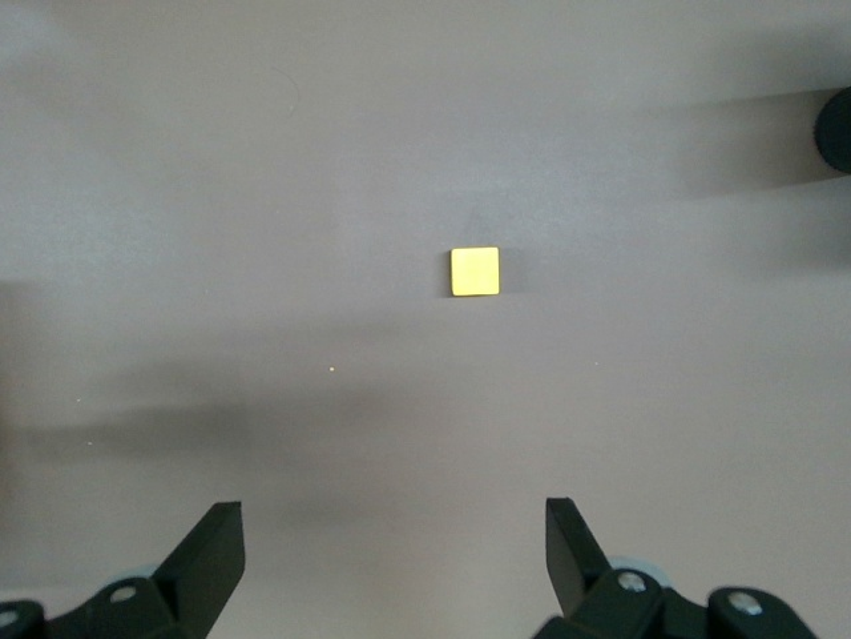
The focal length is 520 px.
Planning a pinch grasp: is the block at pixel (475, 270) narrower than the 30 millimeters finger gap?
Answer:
no
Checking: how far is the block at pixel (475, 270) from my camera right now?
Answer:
556 millimeters
